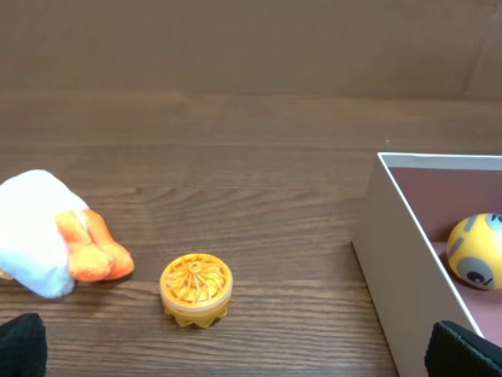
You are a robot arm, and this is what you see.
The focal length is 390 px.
Which side of the yellow ball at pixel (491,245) is its near side to the gripper, left or right, as the camera sees it? left
If a left-to-right scan line sweeps across the photo, does it pass the gripper before or after the yellow ball? before
